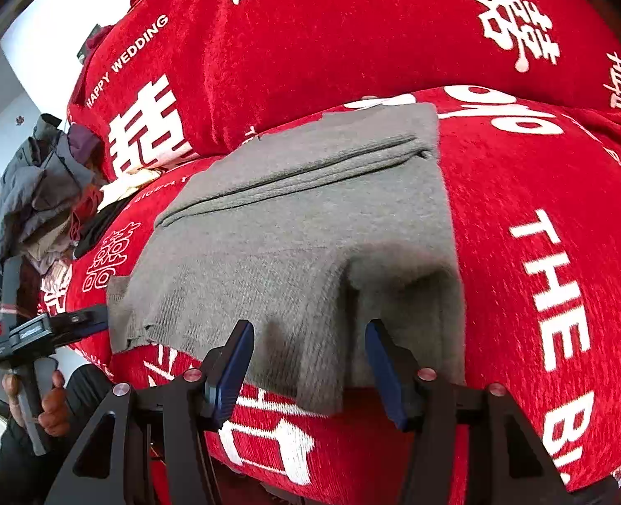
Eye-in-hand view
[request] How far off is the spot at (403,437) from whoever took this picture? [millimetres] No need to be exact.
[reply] 101 mm
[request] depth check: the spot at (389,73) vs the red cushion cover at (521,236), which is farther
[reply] The spot at (389,73)
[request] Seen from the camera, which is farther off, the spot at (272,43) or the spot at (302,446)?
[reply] The spot at (272,43)
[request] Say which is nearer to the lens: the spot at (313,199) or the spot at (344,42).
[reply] The spot at (313,199)
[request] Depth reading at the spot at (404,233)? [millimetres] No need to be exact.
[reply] 161 mm
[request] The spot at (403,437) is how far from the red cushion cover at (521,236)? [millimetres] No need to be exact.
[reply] 144 mm
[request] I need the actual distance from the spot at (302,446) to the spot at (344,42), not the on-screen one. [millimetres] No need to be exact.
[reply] 490 mm
